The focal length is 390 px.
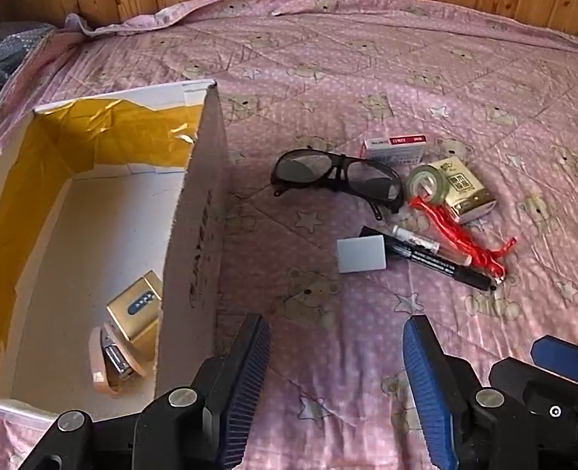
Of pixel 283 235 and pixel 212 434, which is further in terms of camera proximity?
pixel 283 235

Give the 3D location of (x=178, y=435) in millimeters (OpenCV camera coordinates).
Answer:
(-24, 41, 70)

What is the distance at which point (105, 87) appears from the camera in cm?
53.4

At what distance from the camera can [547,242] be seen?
0.355 metres

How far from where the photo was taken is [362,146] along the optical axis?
40.9cm

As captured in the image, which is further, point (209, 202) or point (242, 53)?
point (242, 53)

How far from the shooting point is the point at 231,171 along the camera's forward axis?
1.413ft

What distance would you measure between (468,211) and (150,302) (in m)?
0.309

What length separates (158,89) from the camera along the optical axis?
346mm

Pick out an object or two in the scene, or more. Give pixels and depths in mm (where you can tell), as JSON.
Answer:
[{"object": "tissue pack", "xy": [468, 190], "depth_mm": 370}, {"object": "tape roll", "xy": [427, 181], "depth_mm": 395}, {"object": "open white cardboard box", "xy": [194, 238], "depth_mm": 277}, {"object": "black marker", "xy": [439, 263], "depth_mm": 340}, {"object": "small red-and-white box", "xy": [394, 149], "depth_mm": 400}, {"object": "red cord", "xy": [461, 238]}]

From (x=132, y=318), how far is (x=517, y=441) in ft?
0.929

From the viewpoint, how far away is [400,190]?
1.278 feet

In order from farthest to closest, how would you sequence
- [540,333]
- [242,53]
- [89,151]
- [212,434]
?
[242,53] → [89,151] → [540,333] → [212,434]

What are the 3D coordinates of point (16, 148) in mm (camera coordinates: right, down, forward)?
(-293, -88, 330)

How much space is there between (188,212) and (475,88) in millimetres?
487

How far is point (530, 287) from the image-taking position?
327mm

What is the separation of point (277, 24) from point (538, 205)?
52.9 centimetres

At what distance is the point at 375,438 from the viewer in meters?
0.261
